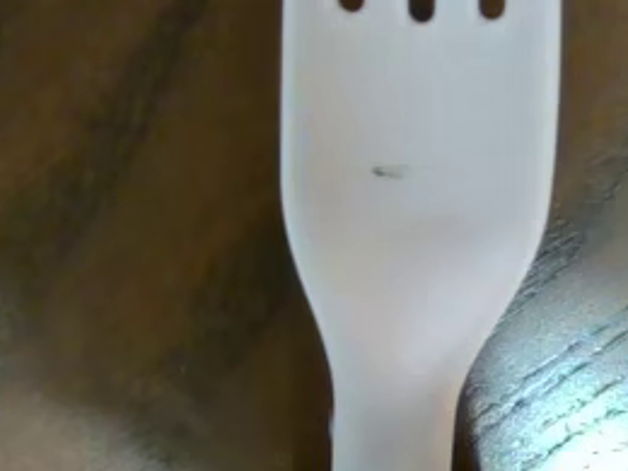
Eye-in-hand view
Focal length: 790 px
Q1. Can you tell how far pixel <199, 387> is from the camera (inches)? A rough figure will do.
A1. 4 in

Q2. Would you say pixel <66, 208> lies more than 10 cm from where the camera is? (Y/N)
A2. N

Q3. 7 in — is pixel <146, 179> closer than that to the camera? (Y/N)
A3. Y

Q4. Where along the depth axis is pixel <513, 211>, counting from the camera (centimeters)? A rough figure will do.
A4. 8 cm

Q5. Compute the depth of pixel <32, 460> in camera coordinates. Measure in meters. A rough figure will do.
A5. 0.09 m

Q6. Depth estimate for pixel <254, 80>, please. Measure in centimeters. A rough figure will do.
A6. 8 cm

